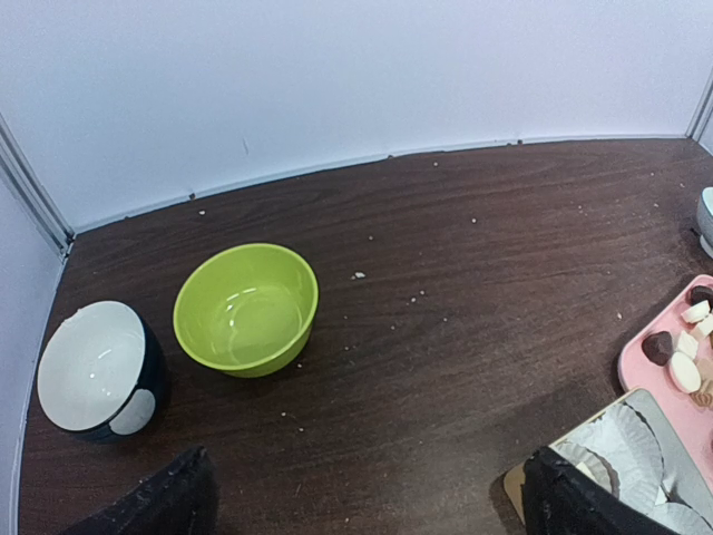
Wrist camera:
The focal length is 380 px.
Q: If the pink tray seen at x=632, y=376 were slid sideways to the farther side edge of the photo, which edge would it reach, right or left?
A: left
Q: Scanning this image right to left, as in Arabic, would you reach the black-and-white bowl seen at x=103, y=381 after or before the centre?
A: after
